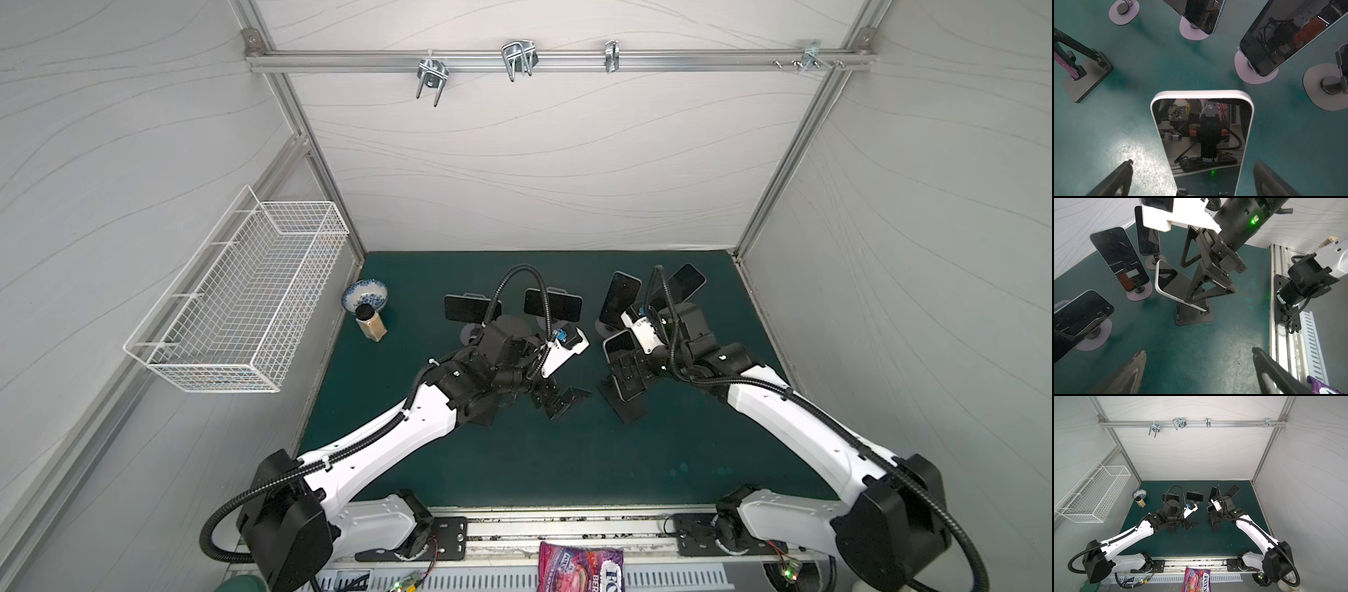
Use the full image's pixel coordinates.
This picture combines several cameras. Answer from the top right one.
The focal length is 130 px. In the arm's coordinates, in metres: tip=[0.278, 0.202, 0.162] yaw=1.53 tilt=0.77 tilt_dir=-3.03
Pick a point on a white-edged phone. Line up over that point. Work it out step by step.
White-edged phone: pixel (1202, 143)
Going straight down, the gripper lands at: (1195, 161)
Offset right in the picture ≈ 0.008 m
Offset up in the picture ≈ 0.015 m
Picture right, in the arm's axes = (cos(yaw), sin(yaw)) = (cos(1.53), sin(1.53)) = (0.041, 0.999)
Picture up, in the arm's axes = (-sin(yaw), cos(yaw)) = (-0.999, 0.041)
Move = offset right × picture right + offset up × picture up = 0.008 × (0.041, 0.999) + 0.015 × (-0.999, 0.041) = (-0.015, 0.009) m
Target = tip + move = (0.278, 0.202) + (-0.015, 0.009) = (0.263, 0.211) m
Distance to move = √((-0.015)² + 0.009²) = 0.017 m
Lined up already (within 0.02 m)? 0.017 < 0.02, so yes
